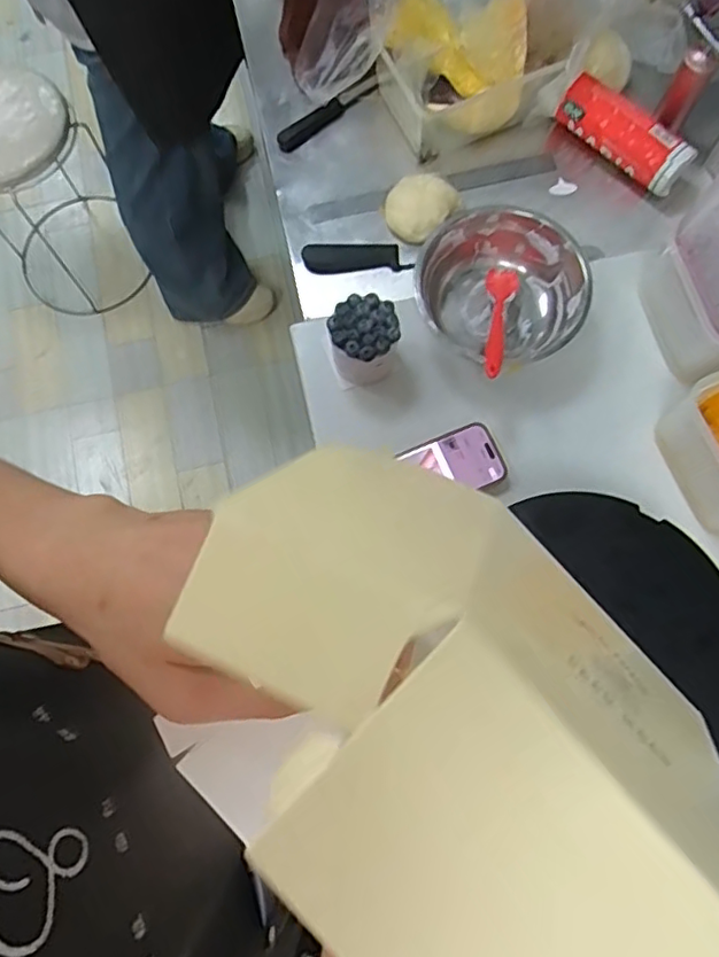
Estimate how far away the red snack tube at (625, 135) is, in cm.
80.8
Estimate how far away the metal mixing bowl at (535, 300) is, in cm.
74.2
